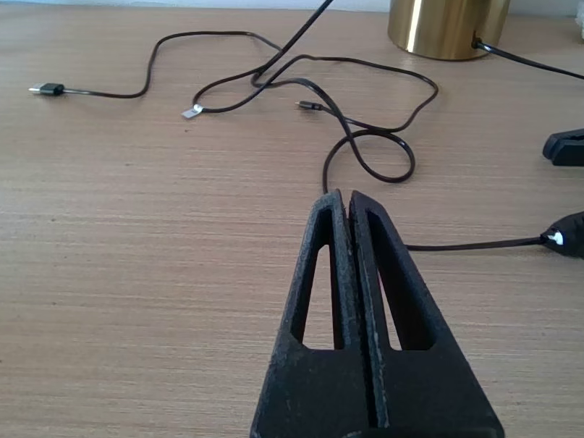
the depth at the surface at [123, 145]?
Around 38.4 centimetres
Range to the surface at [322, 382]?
Around 7.4 centimetres
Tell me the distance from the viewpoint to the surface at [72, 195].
Around 34.5 centimetres
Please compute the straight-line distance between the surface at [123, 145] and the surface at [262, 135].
Around 11.3 centimetres
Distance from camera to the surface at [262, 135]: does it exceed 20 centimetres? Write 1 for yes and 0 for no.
1
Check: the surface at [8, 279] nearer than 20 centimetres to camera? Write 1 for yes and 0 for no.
0
